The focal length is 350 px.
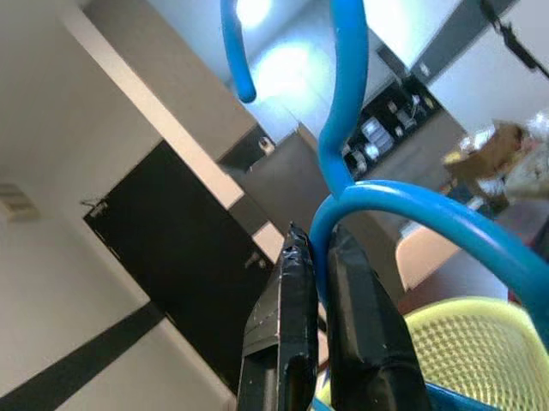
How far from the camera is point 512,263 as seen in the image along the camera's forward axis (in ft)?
0.203

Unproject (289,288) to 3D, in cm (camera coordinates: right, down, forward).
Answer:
(0.3, 1.8, 7.2)

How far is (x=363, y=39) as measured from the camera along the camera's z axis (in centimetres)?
7.0

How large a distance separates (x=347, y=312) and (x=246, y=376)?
24 mm

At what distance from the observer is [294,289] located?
7.2cm

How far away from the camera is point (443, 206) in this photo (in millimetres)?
65

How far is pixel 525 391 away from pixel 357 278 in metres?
0.333

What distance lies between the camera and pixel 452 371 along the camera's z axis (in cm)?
38.2

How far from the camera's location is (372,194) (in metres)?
0.074

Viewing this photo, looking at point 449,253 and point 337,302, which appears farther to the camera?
point 449,253

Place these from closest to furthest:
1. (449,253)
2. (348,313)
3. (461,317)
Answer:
1. (348,313)
2. (461,317)
3. (449,253)

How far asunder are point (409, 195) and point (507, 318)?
0.326 m

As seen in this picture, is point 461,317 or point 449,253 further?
point 449,253

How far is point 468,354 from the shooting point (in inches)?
14.50

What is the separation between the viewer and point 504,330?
0.321 metres

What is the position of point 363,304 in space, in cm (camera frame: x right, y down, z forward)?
(1.8, 2.0, 7.1)

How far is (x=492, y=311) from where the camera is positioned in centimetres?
33.4

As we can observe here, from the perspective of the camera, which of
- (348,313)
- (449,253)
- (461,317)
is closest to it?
(348,313)

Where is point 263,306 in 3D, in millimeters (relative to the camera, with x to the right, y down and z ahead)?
(-3, 22, 76)

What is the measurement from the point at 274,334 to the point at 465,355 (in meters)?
0.392

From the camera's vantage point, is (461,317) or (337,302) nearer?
(337,302)

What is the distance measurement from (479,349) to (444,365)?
50 mm
